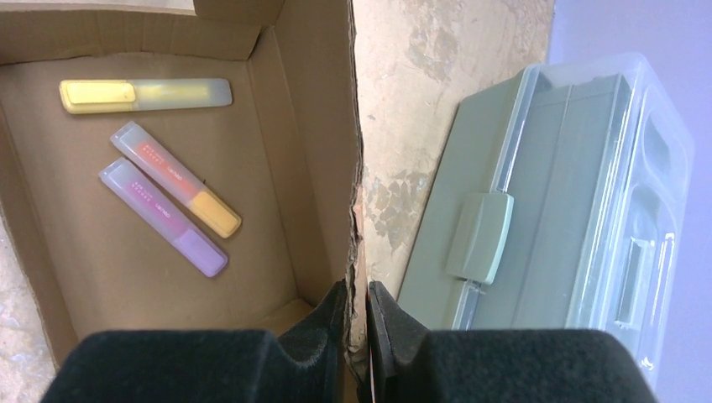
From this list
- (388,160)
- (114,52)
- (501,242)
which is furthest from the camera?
(388,160)

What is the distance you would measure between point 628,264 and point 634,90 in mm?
160

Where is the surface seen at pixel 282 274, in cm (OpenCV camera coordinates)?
(-7.7, 6.6, 35.1)

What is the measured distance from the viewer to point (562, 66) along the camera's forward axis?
0.406m

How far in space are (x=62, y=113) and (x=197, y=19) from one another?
119 mm

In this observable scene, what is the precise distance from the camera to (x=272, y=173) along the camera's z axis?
1.124ft

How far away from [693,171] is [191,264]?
1.992ft

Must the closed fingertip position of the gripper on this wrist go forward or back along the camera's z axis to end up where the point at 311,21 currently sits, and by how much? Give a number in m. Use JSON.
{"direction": "forward", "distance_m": 0.064}

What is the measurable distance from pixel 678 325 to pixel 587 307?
0.903ft

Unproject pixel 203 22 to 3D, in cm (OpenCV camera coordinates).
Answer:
(-11.5, -13.3, 26.0)

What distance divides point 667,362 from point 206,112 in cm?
60.7

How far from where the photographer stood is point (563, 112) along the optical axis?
0.376 m

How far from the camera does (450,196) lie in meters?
0.427

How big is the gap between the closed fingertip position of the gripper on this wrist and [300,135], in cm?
15.8

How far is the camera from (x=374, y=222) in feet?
1.394

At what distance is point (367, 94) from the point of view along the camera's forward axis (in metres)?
0.415

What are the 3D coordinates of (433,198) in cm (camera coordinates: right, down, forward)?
(8.8, -1.0, 45.5)

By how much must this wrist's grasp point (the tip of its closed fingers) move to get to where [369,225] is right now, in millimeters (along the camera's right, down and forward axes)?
(9, -5, 273)

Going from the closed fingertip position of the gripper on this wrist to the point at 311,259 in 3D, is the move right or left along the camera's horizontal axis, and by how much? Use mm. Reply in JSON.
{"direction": "left", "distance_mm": 43}

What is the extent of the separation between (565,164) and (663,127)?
0.123m

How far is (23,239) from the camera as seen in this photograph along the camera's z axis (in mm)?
234

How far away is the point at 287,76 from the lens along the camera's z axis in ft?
0.889

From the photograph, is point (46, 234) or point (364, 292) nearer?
point (364, 292)

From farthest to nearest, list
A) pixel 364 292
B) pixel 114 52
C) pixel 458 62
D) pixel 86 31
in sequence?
pixel 458 62 → pixel 114 52 → pixel 86 31 → pixel 364 292

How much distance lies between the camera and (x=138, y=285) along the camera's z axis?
0.936ft

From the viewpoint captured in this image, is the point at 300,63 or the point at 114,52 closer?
the point at 300,63
